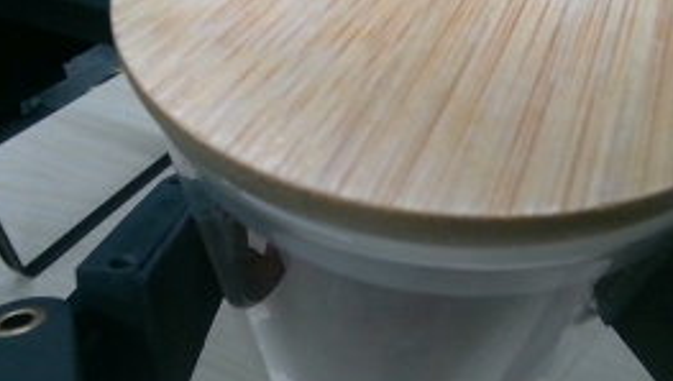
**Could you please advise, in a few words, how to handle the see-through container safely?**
Grip its sides gently and steadily.

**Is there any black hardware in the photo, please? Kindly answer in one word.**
Yes

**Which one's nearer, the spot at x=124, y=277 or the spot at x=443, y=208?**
spot at x=443, y=208

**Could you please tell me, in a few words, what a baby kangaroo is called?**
A joey

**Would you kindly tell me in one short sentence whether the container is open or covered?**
The container is covered by its lid.

